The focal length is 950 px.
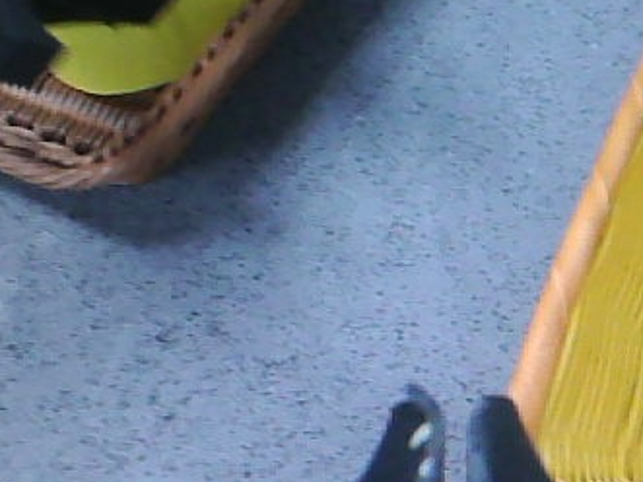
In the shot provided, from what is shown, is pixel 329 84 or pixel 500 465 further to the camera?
pixel 329 84

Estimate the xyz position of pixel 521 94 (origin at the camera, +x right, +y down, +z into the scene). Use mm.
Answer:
(95, -70, 445)

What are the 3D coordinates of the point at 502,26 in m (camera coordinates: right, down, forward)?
(0.091, -0.108, 0.470)

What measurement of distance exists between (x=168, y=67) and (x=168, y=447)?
6.60 inches

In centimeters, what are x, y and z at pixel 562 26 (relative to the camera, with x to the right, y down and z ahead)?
(12.0, -10.8, 46.3)

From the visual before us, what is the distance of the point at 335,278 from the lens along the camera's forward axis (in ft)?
1.345

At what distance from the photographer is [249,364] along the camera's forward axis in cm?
39.6

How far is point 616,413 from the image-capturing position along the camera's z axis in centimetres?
33.1

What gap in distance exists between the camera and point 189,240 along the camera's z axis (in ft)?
1.425

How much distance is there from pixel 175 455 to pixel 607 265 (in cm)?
18.1

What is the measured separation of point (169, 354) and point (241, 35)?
13.6 cm

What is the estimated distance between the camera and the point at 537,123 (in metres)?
0.434

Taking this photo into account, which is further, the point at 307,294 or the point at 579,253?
the point at 307,294

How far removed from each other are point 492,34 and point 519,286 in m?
0.145

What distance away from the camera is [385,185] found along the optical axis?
0.431 metres

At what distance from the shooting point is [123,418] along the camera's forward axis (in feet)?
1.294

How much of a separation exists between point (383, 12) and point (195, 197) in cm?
13.9

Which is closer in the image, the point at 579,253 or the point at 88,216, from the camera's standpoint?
the point at 579,253

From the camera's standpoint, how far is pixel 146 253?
43.4cm

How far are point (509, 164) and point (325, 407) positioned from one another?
13.8 centimetres

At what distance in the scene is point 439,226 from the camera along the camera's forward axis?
0.414 metres

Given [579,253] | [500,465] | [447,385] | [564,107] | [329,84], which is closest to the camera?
[500,465]

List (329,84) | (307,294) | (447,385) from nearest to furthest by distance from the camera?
(447,385) → (307,294) → (329,84)
